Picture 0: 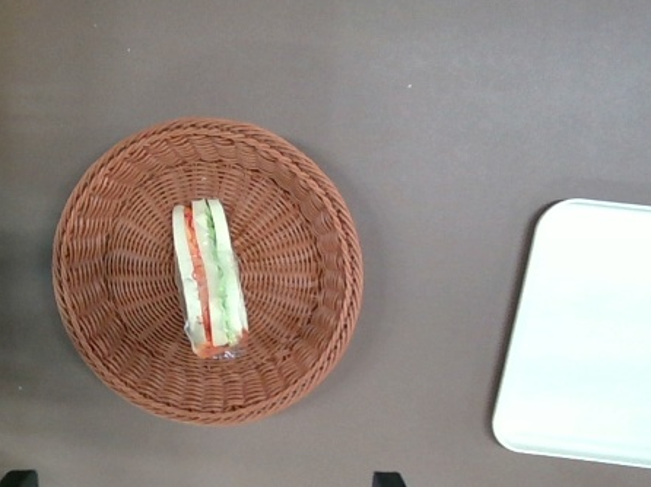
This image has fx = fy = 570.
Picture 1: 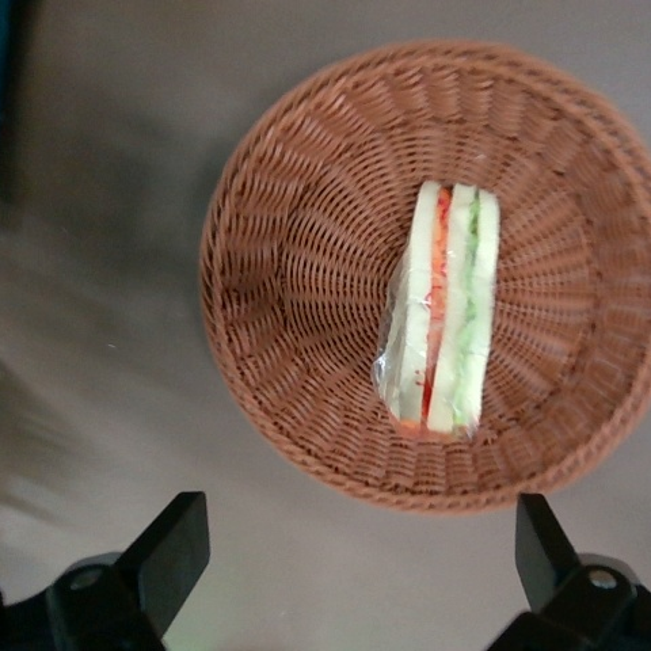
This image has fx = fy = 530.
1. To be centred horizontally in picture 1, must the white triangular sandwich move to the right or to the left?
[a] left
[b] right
[a] left
